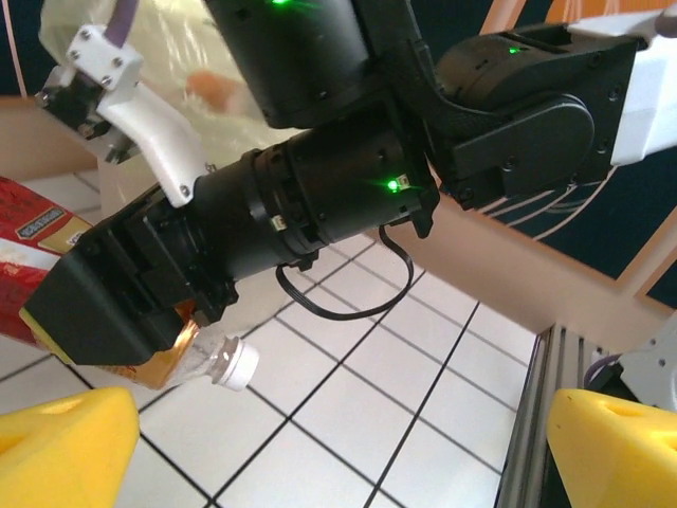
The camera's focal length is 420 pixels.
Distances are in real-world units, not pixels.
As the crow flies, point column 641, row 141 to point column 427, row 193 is 4 inches.
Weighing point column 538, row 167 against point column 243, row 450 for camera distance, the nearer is point column 538, row 167.
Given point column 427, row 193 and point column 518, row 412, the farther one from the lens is point column 518, row 412.
